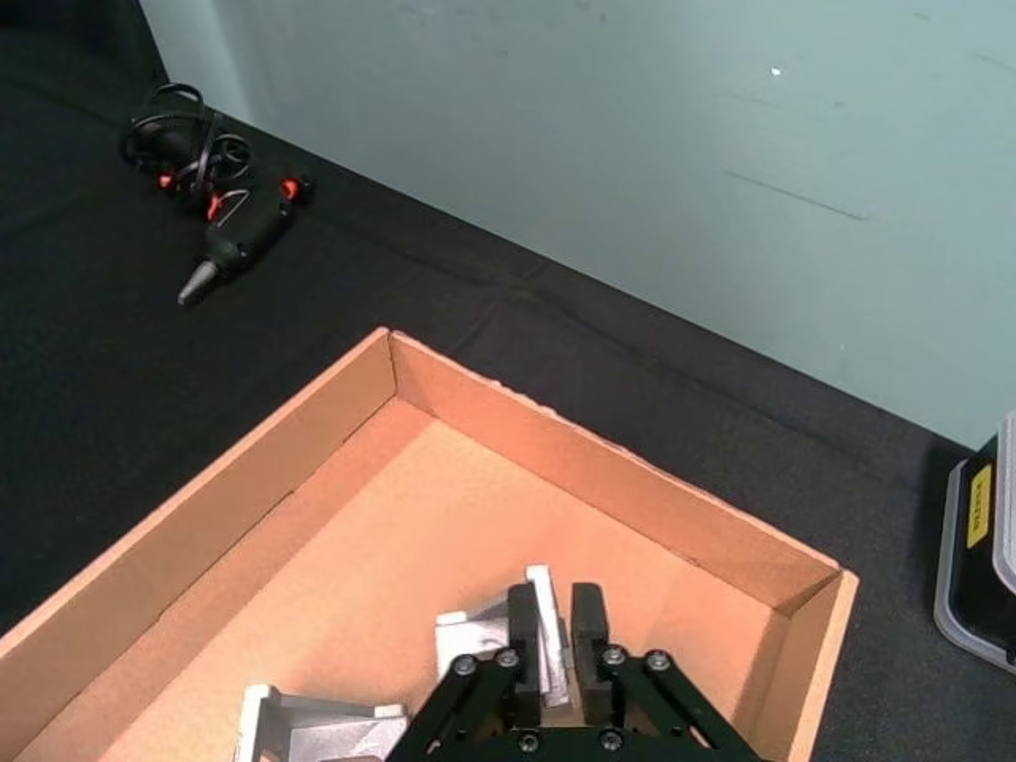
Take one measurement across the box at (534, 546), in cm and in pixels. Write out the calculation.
Actual size: about 22.3 cm
Edges: (111, 546), (805, 546)
Size in pixels = 805 - 111 = 694 px
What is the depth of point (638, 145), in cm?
58.7
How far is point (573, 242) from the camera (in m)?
0.708
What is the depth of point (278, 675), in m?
0.206
